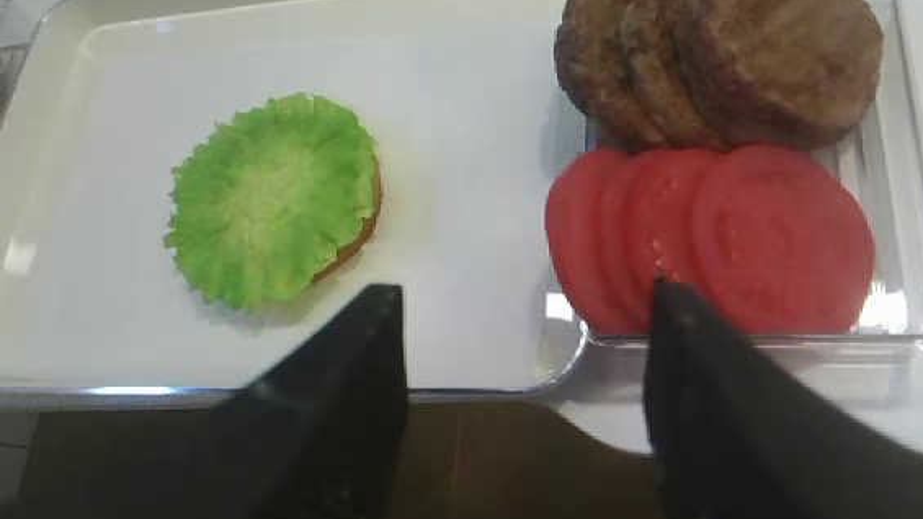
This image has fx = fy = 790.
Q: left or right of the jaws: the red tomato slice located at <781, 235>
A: Right, that's it.
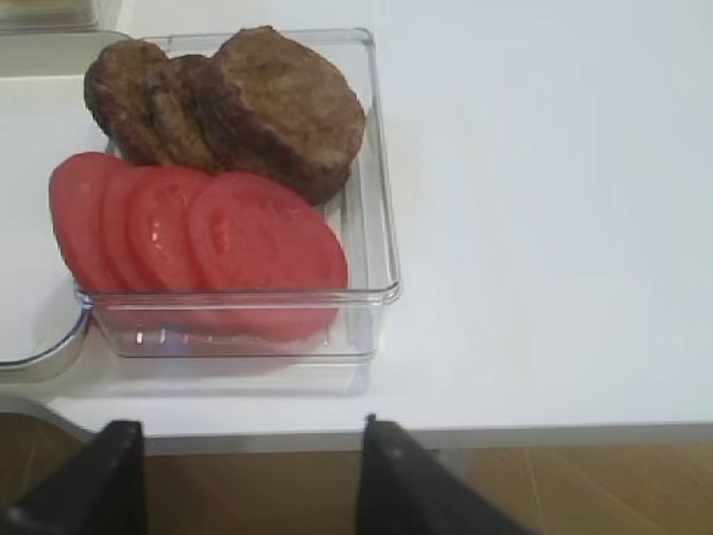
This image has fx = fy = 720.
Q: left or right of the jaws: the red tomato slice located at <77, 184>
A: Left, that's it.
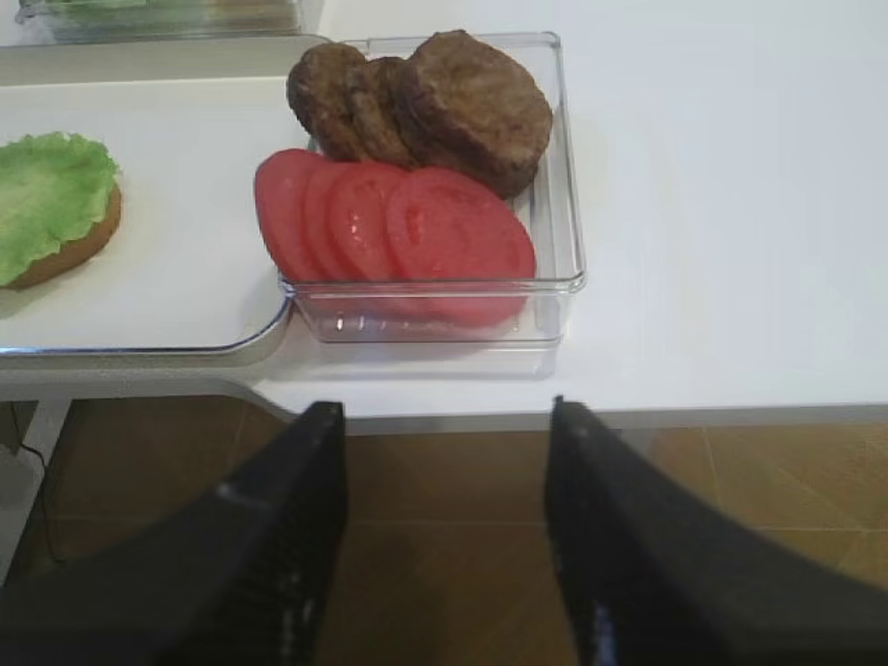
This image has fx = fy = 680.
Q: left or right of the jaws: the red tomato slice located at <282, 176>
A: Left, that's it.
